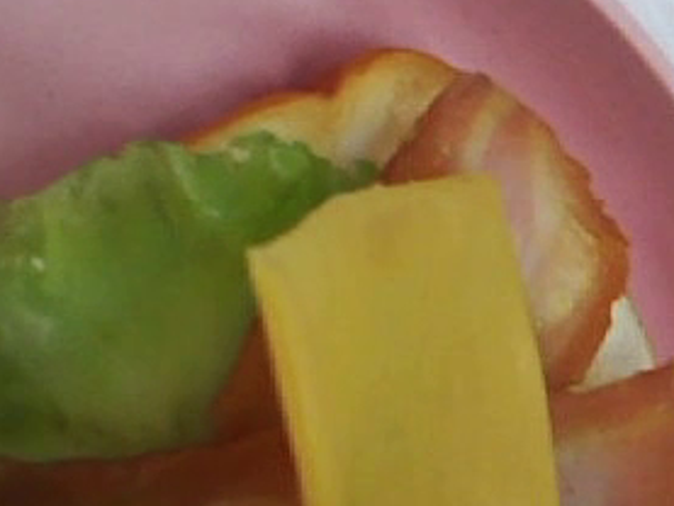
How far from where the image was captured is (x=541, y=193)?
17.5cm

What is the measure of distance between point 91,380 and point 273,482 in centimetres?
2.6

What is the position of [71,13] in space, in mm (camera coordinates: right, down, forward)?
(-37, -33, 170)

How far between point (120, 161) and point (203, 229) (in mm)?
13

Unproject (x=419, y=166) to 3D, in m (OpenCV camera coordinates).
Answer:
(0.011, -0.012, 0.164)

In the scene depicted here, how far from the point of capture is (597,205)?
0.589 feet

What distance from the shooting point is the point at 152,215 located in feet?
0.48

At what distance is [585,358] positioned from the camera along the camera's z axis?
0.572 feet

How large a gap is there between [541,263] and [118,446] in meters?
0.07

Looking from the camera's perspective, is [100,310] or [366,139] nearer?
[100,310]

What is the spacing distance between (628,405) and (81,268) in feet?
0.27

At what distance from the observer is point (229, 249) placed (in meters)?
0.15

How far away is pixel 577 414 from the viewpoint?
0.560 ft

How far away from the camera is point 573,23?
0.18 m

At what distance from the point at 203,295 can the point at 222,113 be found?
0.04m

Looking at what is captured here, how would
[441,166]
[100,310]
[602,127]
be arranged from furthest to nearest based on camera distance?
[602,127] → [441,166] → [100,310]

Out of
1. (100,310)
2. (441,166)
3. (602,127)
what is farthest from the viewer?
(602,127)

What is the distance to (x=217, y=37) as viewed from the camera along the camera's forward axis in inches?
7.12

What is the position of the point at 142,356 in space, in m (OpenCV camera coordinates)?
(-0.024, 0.012, 0.144)

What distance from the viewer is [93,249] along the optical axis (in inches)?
5.63

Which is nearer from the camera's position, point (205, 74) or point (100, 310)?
point (100, 310)

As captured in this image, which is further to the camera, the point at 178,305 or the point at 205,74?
the point at 205,74

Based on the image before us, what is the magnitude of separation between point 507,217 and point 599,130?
3.1 centimetres
